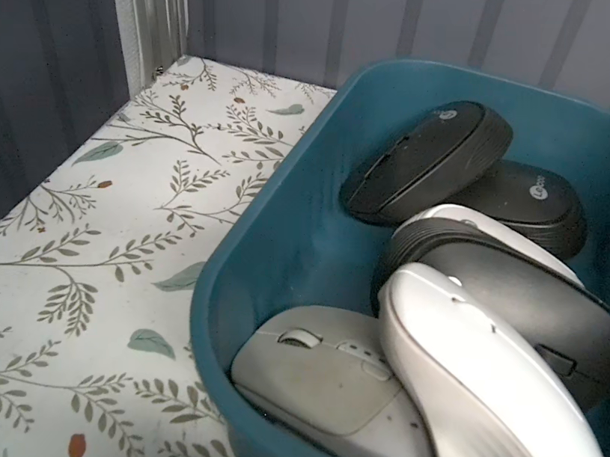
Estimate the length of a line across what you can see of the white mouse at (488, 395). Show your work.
Physical size ≈ 4.4 cm
Opposite edges: (426, 428), (548, 365)
Size in pixels = √((548 − 426)² + (428 − 365)²) = 137 px
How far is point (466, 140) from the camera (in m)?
0.26
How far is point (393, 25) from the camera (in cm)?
39.8
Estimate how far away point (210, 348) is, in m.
0.15
